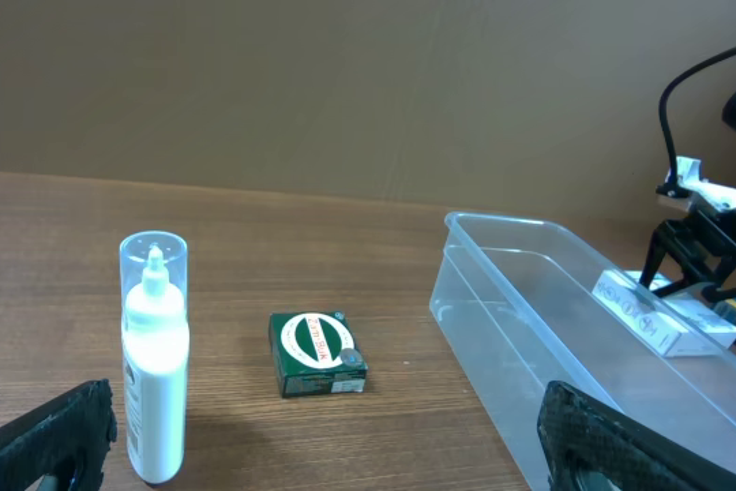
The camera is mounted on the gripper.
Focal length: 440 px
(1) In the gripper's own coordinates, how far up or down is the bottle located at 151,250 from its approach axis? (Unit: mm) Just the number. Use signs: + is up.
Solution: -20
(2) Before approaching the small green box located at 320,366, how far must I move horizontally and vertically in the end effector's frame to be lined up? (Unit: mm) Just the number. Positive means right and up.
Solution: -7, -143
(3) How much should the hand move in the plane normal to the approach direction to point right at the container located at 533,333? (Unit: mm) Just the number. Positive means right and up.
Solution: 127, -99
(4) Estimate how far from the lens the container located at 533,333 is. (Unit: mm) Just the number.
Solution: 277
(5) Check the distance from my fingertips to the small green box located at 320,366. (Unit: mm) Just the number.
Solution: 227
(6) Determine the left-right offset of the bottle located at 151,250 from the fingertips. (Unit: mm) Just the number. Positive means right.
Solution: -84
